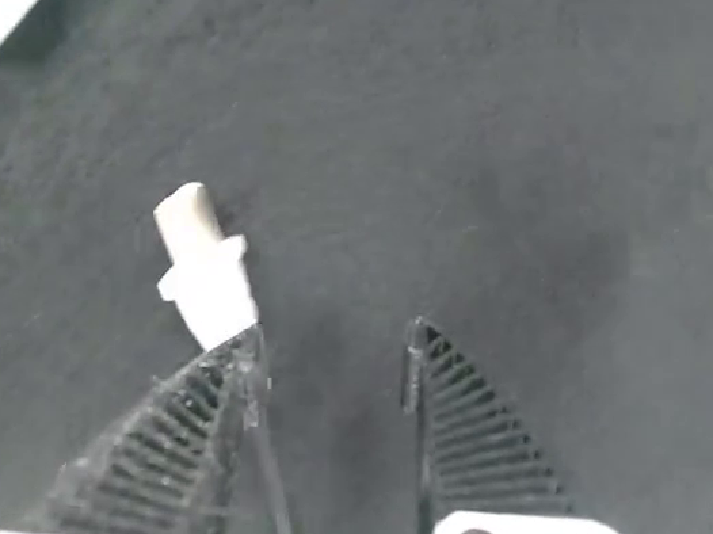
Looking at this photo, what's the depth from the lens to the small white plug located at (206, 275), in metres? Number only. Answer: 0.136
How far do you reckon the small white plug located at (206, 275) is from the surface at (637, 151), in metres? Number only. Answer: 0.129
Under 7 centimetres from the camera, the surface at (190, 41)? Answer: nope
